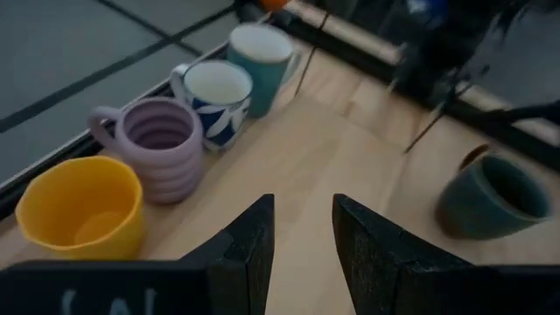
Q1. Required end-effector translation to the teal mug @ (261,51)? No need to be exact. Say it as you would aloud.
A1. left: four centimetres, up: six centimetres, forward: thirty-two centimetres

Q2. With 50 centimetres more along my pointing direction, would I still be short of the lavender mug @ (156,143)?
A2. no

Q3. Lateral offset, tool tip to the lavender mug @ (156,143)? No need to be exact. Say it as you would aloud.
A3. left: sixteen centimetres

Q4. Do we move right or left to line up with the orange mug @ (79,210)?
A4. left

Q5. the white patterned mug @ (211,83) relative to the jaws, all three axes please
No need to be exact. Say it as you would aloud.
A5. left: ten centimetres, up: three centimetres, forward: twenty-five centimetres

Q6. How far away from the viewer does the orange mug @ (79,210) sit? No need to be exact. Say it as you would aloud.
A6. twenty-eight centimetres

